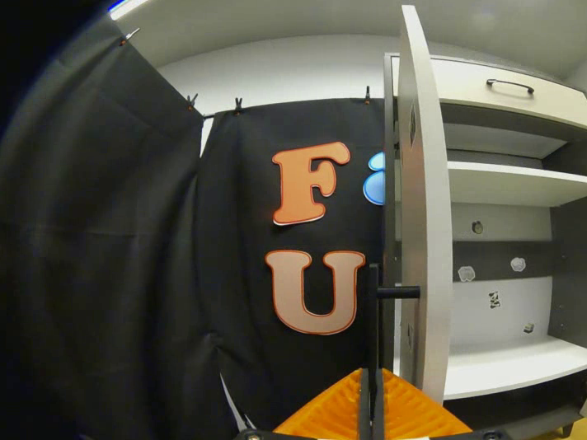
ok so point (211, 368) and the white shoe cabinet @ (508, 188), which one is further away from the camera in this shot
Answer in a sentence. -> Point (211, 368) sits farther back.
Checking: how far is point (174, 182) from my camera right now in inches? Tell me briefly. -> Looks like 32.4 in.
Ranking point (197, 390) and point (510, 157) by distance from the camera, which comes out farther? Answer in a sentence. -> Point (197, 390) is more distant.
Say the depth of point (550, 377). Report lengths in inches. Tell me briefly. -> Approximately 9.2 in.
